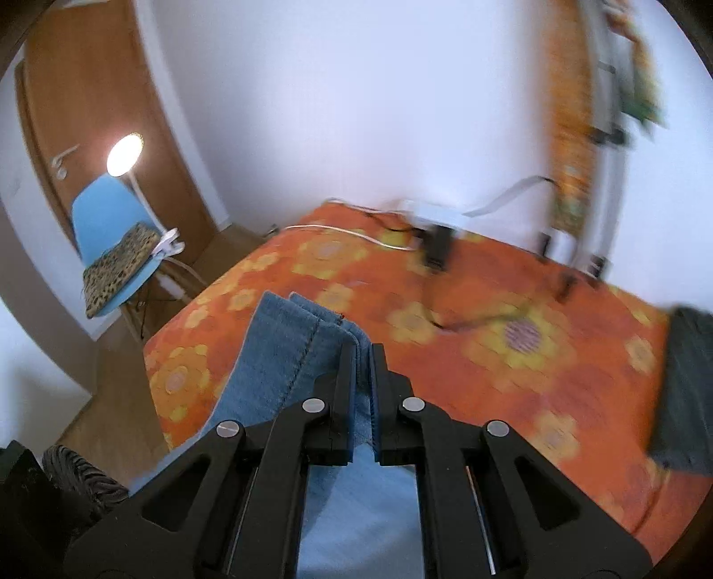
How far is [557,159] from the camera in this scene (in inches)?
10.78

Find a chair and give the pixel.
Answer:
(106,223)

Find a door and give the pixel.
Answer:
[89,89]

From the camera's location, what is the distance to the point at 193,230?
156.0 cm

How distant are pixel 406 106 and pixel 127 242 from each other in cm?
104.1

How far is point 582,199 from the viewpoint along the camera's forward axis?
10.59 inches

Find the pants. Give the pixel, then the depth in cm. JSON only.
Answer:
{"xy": [284, 356], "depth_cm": 12.5}

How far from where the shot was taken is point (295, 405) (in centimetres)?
7.5

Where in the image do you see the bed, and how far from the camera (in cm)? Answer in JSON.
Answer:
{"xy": [512, 378], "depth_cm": 27.1}

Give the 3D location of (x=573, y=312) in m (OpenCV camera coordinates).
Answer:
(0.307, 0.042, 0.303)

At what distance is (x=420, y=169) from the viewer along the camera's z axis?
1.592ft

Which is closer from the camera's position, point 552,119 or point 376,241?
point 552,119

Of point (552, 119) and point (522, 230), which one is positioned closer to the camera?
point (552, 119)

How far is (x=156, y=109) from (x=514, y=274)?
6.251 ft

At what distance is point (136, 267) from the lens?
632 millimetres

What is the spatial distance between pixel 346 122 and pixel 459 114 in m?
0.265

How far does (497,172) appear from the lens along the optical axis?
1.238 feet

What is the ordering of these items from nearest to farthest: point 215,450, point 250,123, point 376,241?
point 215,450 → point 376,241 → point 250,123

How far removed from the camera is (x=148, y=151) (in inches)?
44.88

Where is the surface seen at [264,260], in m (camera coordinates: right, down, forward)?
(-0.212, -0.052, 0.607)

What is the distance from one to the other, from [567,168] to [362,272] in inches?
14.54
